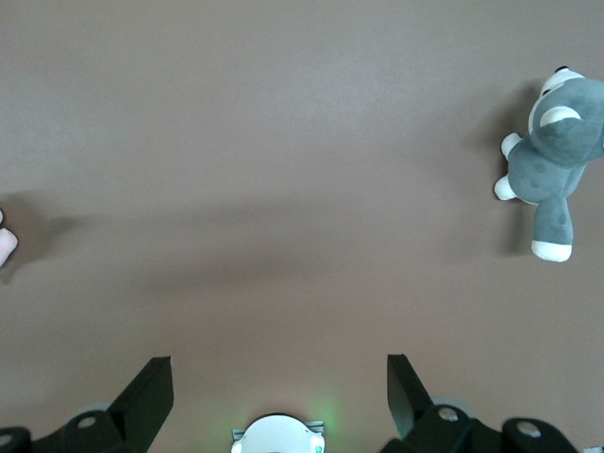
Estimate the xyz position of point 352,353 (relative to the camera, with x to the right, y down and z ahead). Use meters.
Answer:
(0.093, 0.241, 0.700)

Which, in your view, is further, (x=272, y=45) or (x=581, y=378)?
(x=581, y=378)

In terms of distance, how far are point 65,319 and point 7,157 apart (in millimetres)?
299

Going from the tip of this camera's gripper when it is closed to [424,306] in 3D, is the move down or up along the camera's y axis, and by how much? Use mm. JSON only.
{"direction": "down", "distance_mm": 86}

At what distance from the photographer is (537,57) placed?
1.902 ft

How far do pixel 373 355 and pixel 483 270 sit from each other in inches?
10.24

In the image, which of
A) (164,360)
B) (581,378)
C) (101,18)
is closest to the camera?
(164,360)

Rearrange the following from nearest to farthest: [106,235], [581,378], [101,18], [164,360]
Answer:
[164,360] → [101,18] → [106,235] → [581,378]

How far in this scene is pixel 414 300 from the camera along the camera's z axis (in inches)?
26.64

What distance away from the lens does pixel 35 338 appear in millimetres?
676

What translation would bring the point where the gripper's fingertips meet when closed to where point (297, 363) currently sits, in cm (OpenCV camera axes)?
(-0.2, 20.2, 53.9)

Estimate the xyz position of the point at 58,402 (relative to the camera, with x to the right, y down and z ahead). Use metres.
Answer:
(-0.481, 0.342, 0.709)

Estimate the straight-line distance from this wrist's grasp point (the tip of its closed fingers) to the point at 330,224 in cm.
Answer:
48.3

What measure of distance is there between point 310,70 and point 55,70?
401 millimetres

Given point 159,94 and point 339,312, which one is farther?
point 339,312

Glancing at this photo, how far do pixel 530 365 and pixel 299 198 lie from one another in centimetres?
56.5

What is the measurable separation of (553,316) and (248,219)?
60.3cm

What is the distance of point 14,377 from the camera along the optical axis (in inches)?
27.33

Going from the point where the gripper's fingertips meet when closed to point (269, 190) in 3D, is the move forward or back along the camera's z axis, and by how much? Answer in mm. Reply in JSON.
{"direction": "forward", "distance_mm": 459}

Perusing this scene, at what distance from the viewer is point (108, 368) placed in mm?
695

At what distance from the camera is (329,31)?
22.30 inches

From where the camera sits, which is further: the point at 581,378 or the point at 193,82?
the point at 581,378

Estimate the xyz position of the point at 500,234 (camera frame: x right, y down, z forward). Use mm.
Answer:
(351, 12, 649)

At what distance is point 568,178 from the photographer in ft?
1.769

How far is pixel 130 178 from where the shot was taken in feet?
2.010

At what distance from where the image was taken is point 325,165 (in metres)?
0.615

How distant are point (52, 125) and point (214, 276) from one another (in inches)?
14.22
